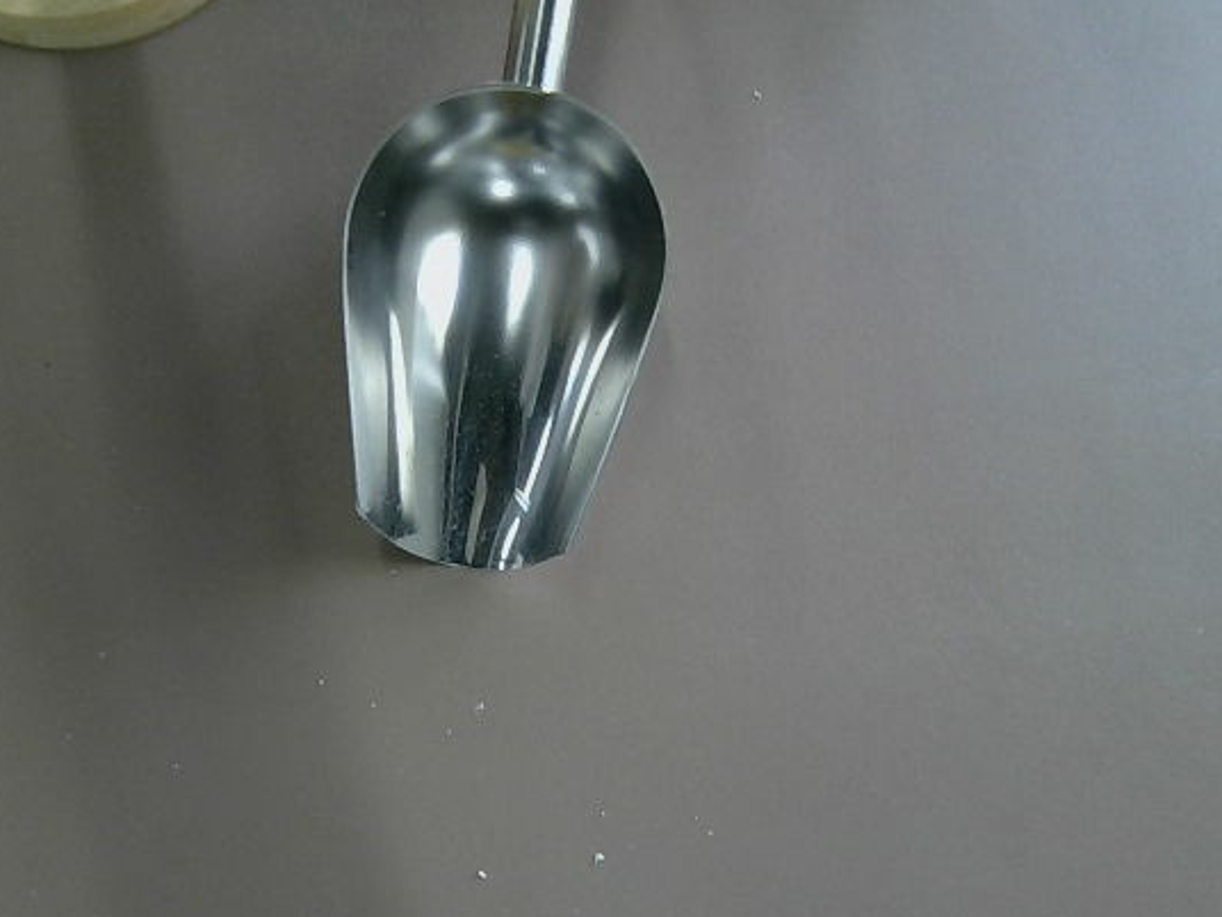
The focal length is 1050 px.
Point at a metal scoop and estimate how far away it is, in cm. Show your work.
Pixel: (500, 343)
Edges: (343, 274), (662, 274)
Apparent size = 662 - 343 = 319 px
Physical size ≈ 9.6 cm
Distance = focal length × physical size / apparent size = 1050 × 9.6 / 319 = 31.6 cm
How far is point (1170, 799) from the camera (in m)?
0.364
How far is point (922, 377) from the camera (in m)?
0.362
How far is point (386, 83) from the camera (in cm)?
35.5
